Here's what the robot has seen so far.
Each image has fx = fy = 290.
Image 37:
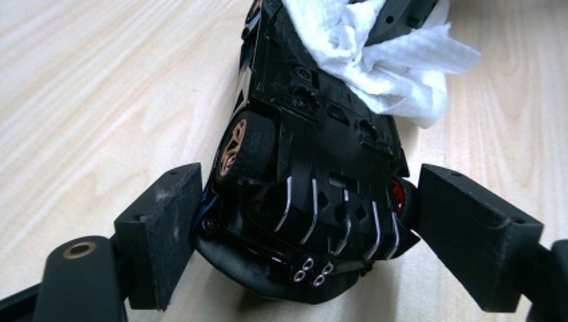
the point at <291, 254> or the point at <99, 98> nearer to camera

The point at <291, 254> is nearer.

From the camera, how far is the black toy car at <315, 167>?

Looks like 0.076 m.

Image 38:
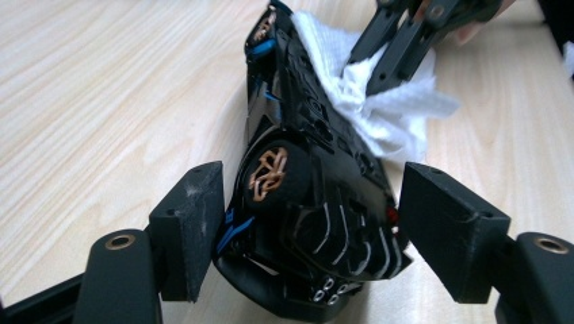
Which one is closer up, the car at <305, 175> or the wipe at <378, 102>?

The car is closer.

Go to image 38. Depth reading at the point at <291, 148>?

I'd estimate 0.079 m.

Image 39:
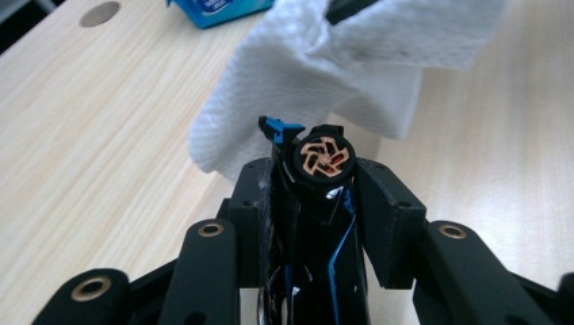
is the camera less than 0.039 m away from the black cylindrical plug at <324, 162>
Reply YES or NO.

NO.

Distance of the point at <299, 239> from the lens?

The point at <299, 239> sits about 0.084 m away.

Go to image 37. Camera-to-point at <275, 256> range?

Looks like 0.077 m.

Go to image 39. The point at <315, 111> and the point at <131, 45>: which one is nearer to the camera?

The closer one is the point at <315, 111>.

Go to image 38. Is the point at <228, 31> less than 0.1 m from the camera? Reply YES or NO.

NO.

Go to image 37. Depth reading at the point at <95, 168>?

Estimated at 0.132 m.

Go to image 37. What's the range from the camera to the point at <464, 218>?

I'd estimate 0.071 m.

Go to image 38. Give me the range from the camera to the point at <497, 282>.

The depth is 0.064 m.

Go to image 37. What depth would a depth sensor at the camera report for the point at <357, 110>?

It's about 0.098 m away.

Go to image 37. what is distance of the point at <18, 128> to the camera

0.141 m or so.

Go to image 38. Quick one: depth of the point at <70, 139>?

It's 0.163 m away.

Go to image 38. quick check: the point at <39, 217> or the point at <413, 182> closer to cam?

Closer: the point at <413, 182>

